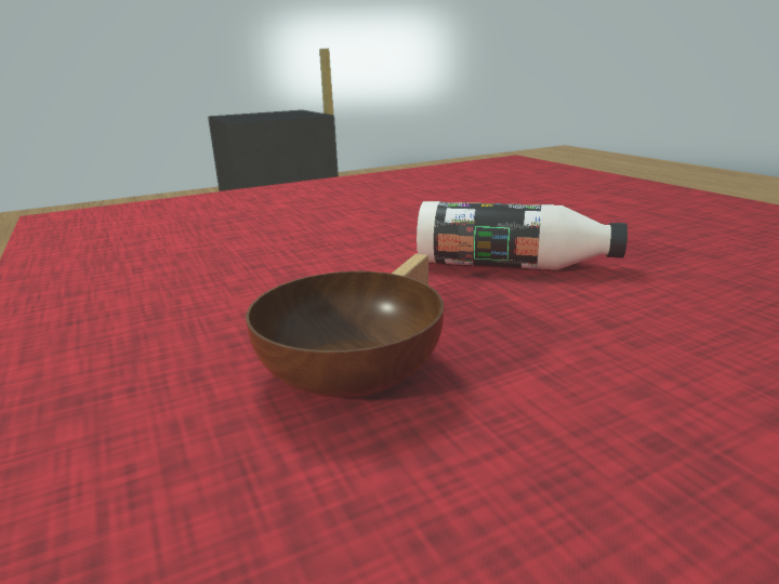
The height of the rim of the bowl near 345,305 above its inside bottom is 4.1 cm.
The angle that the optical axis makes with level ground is 22 deg.
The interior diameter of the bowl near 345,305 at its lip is 11.2 cm.
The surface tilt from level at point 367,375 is 75 deg.
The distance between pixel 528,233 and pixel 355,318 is 18.0 cm.
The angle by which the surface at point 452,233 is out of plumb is 17 deg.
